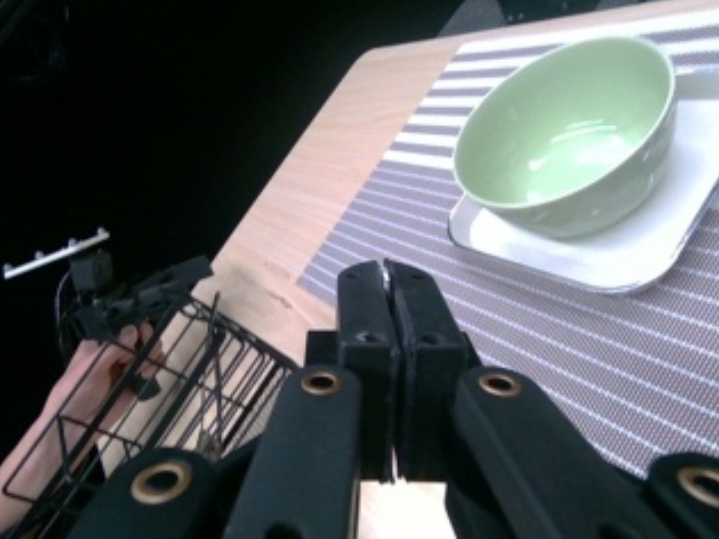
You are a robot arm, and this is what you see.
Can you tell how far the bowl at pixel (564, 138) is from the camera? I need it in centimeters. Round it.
33

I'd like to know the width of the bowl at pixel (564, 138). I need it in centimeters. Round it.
12

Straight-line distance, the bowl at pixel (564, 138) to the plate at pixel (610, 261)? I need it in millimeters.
94

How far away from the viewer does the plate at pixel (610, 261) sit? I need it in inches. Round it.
11

